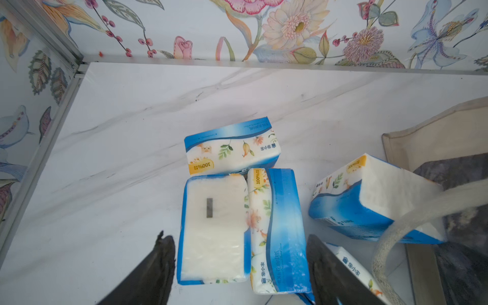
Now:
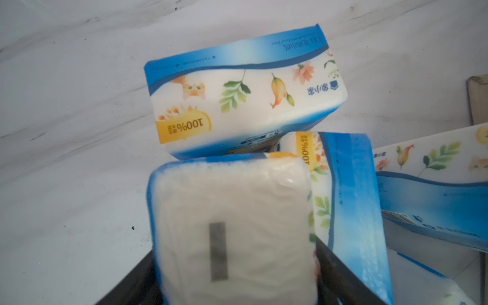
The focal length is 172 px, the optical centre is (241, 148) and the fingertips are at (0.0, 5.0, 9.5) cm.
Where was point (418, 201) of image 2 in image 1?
[330, 207]
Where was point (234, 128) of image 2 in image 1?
[224, 167]
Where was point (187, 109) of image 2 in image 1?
[203, 158]
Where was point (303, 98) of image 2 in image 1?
[258, 152]
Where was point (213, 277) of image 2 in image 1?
[207, 216]
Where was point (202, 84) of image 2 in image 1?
[210, 146]
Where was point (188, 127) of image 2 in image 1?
[203, 167]
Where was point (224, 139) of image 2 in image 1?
[220, 172]
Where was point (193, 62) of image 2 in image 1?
[206, 136]
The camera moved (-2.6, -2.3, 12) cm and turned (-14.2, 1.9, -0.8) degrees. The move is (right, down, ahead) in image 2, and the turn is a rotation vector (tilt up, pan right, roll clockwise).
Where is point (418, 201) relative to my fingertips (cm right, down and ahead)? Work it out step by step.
Same point in image 1: (330, 207)
Lens distortion: small
Without the rotation = (330, 207) rotated by (14.2, -1.9, 0.8) degrees = (318, 163)
Shift in x = 318 - 418 = -100 px
Pixels from centre = 318 - 241 = 77 px
Depth = (focal length · move right - pixels from centre · move ahead) / shift = (172 · (-2.6) - 77 · 12) / (-100) = (-447.2 - 924) / (-100) = -1371.2 / (-100) = 13.7 cm
Right of the camera ≈ 14.2 cm
Down from the camera ≈ 3.9 cm
From the fingertips = (right, down, depth) - fingertips = (14.2, 3.9, 13.7) - (0.0, 5.0, 9.5) = (14.2, -1.1, 4.2) cm
Between the fingers? no
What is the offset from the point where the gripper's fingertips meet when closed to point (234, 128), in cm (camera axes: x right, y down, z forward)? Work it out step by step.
Same point in image 1: (224, 167)
Lens distortion: small
Without the rotation = (224, 167) rotated by (14.2, -1.9, 0.8) degrees = (218, 124)
Shift in x = 218 - 234 = -16 px
Pixels from centre = 218 - 241 = -23 px
Depth = (focal length · move right - pixels from centre · move ahead) / shift = (172 · (-2.6) - (-23) · 12) / (-16) = (-447.2 - (-276)) / (-16) = -171.2 / (-16) = 10.7 cm
Right of the camera = (x - centre x) · depth / focal length = (234 - 241) · 10.7 / 172 = -0.4 cm
Down from the camera = (y - centre y) · depth / focal length = (128 - 148) · 10.7 / 172 = -1.2 cm
From the fingertips = (right, down, depth) - fingertips = (-0.4, -1.2, 10.7) - (0.0, 5.0, 9.5) = (-0.4, -6.2, 1.2) cm
Between the fingers? no
